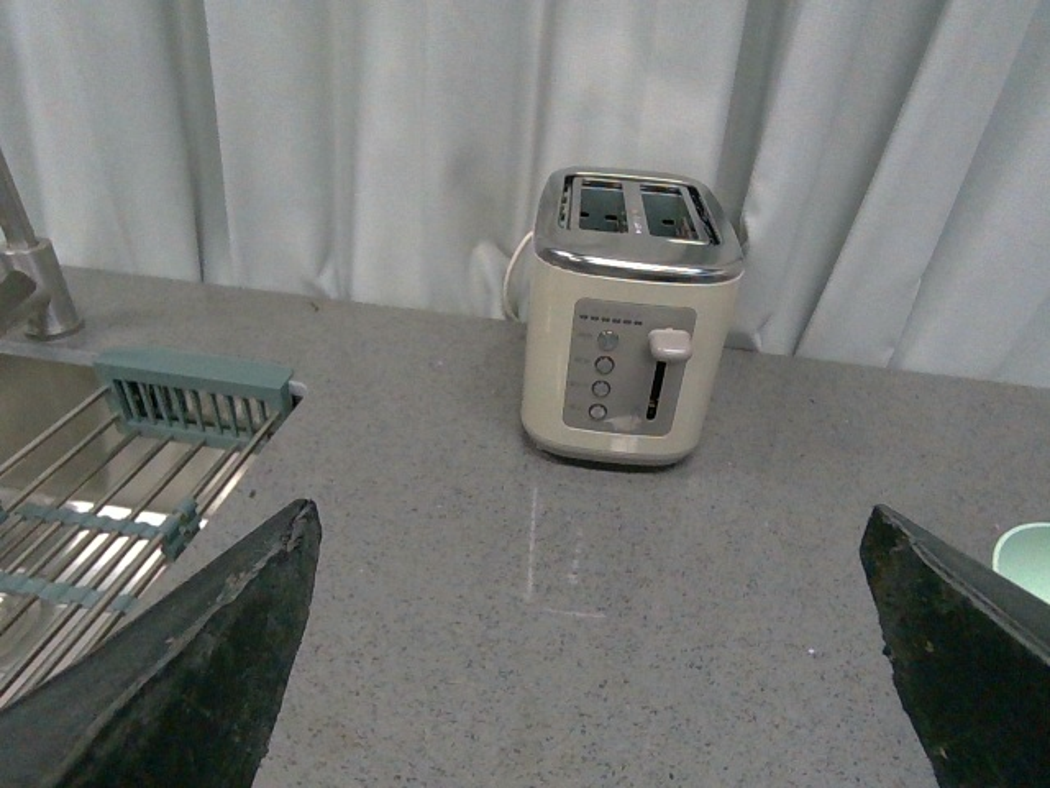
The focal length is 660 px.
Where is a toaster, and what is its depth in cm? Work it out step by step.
Pixel: (640, 258)
Opposite edges: (529, 308), (726, 325)
Apparent span = √((726 − 529)² + (325 − 308)²) = 198 px
Actual span ≈ 14.2 cm
Depth = focal length × actual span / apparent span = 660 × 14.2 / 198 = 47.3 cm
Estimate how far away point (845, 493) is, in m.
0.537
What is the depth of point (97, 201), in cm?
76.0
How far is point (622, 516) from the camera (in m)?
0.498
